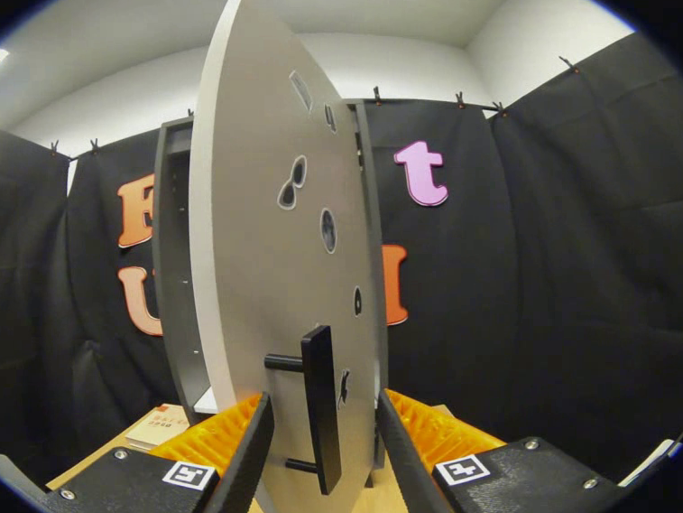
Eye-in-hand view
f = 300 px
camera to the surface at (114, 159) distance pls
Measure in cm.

Approx. 87.6 cm.

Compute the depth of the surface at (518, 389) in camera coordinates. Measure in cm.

Approx. 91.5 cm.

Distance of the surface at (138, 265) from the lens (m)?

Approx. 0.842 m.

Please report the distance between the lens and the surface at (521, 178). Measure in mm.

Approx. 950 mm.

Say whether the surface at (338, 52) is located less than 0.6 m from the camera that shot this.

No.

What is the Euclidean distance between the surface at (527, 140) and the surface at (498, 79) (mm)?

Approx. 497 mm.

